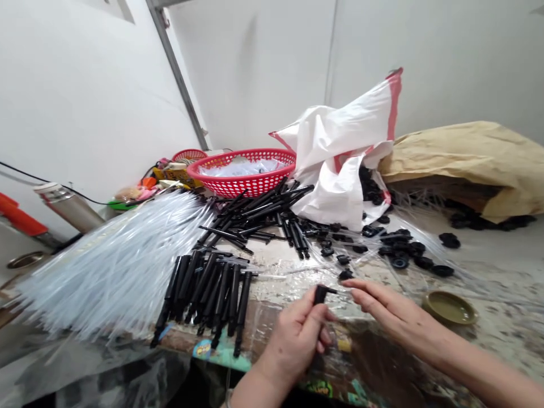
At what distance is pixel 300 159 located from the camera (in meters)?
0.583

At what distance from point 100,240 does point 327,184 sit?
1.880 ft

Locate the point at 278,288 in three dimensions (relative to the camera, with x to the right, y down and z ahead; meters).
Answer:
(0.012, 0.218, 0.348)

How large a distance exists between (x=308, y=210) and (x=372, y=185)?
0.253 m

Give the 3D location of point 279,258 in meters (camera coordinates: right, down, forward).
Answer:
(0.017, 0.166, 0.416)

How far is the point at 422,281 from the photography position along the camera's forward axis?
358 mm

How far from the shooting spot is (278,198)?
540 mm

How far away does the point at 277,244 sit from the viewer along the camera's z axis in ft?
1.498

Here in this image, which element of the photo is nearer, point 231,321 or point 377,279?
point 231,321

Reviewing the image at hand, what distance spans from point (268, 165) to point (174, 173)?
1.410 ft

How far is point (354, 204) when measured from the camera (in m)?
0.403

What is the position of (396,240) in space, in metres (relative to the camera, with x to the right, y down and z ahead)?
(0.288, 0.112, 0.437)

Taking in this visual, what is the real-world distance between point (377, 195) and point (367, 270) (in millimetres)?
295

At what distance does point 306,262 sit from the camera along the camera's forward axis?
401 millimetres

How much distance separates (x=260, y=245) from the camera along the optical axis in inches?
17.96

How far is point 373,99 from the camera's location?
18.58 inches

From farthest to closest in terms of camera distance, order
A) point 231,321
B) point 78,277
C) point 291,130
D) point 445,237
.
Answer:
1. point 291,130
2. point 445,237
3. point 78,277
4. point 231,321

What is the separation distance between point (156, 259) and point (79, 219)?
0.968 ft

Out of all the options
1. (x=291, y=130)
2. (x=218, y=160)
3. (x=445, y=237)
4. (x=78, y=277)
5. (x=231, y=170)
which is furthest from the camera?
(x=218, y=160)

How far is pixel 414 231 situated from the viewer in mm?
484

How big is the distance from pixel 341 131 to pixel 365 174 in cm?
22.4

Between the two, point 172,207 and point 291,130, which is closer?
point 172,207

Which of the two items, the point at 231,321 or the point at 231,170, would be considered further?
the point at 231,170
